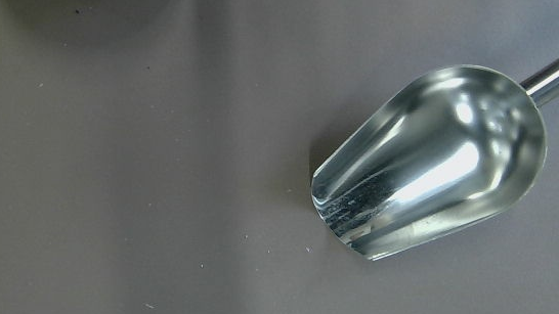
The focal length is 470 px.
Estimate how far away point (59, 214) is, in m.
0.334
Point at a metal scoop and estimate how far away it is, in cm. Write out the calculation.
Pixel: (452, 150)
Opposite edges: (432, 72), (491, 215)
Size in pixels = √((491 - 432)² + (215 - 72)²) = 155 px
Real size ≈ 9.7 cm
Distance from the camera = focal length × real size / size in pixels = 470 × 9.7 / 155 = 29.4 cm
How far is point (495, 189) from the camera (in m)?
0.295
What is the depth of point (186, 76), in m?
0.332
